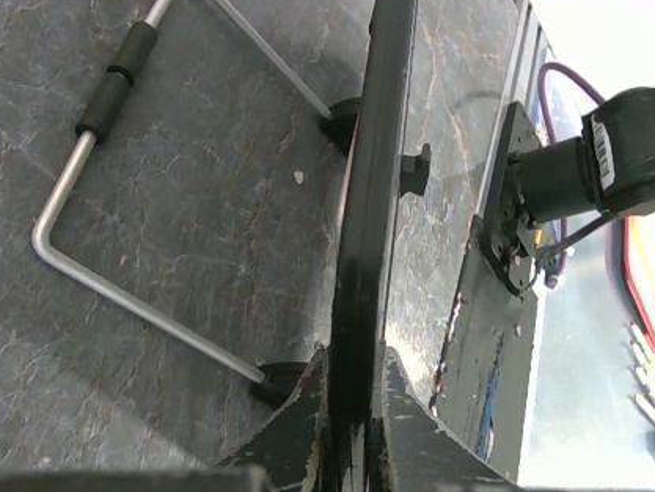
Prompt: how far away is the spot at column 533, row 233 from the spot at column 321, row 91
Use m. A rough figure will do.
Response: Somewhere around 0.27 metres.

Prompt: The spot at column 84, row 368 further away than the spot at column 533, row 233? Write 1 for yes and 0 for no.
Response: 0

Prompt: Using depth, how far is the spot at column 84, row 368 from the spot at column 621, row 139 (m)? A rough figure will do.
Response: roughly 0.39 metres

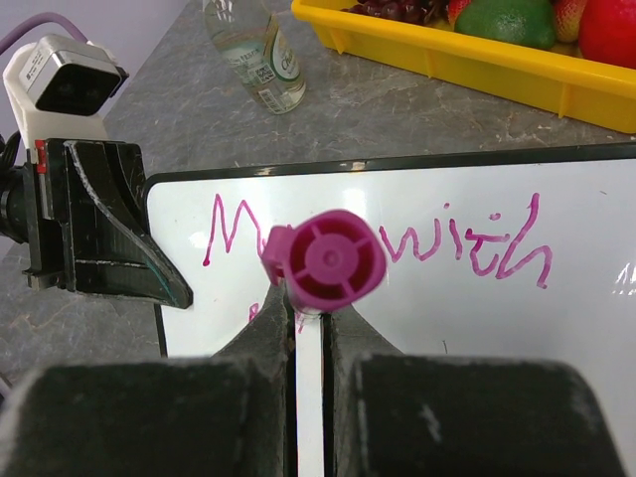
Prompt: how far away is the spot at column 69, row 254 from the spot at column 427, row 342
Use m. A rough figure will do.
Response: Somewhere around 0.23 metres.

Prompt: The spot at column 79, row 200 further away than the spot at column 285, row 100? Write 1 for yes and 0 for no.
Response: 0

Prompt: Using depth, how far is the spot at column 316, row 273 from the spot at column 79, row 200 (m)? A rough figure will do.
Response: roughly 0.23 metres

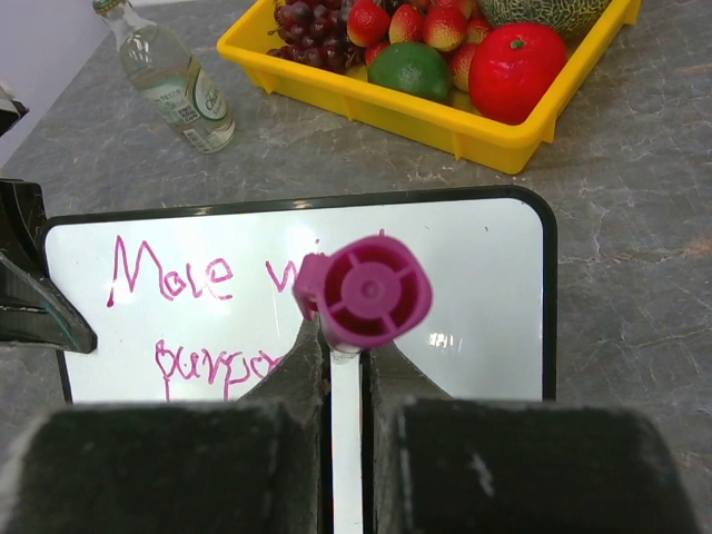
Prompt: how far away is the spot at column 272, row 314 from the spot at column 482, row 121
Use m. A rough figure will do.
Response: Somewhere around 0.21 metres.

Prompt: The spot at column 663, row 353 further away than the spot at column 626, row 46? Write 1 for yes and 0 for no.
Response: 0

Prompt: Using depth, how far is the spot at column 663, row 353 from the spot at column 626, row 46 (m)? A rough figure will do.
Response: roughly 0.28 metres

